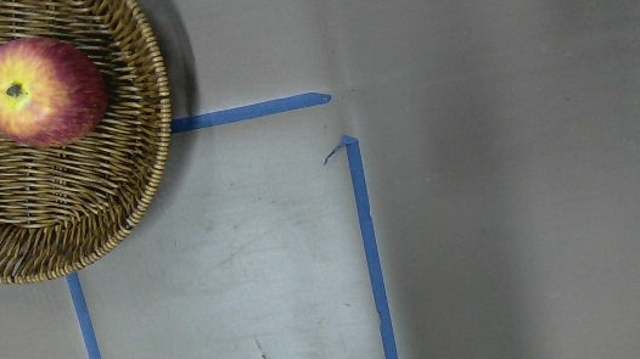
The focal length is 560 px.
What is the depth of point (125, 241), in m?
0.435
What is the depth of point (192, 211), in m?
0.429
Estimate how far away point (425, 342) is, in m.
0.445
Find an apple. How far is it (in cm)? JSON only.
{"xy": [44, 93], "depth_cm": 34.6}
